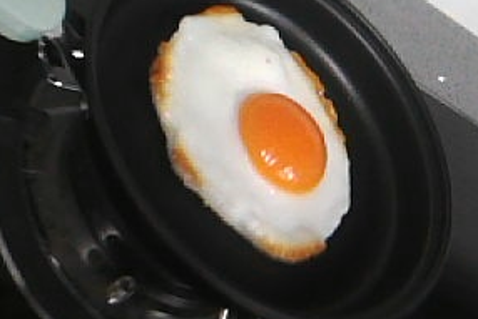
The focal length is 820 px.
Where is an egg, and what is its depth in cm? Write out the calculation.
Position in the image: (254, 137)
Opposite edges: (170, 39), (337, 226)
Size in pixels = √((337 - 170)² + (226 - 39)²) = 251 px
Physical size ≈ 9.6 cm
Distance from the camera = focal length × physical size / size in pixels = 820 × 9.6 / 251 = 31.4 cm
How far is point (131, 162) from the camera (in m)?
0.27
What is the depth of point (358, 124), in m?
0.37
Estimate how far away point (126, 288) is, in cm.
31.1
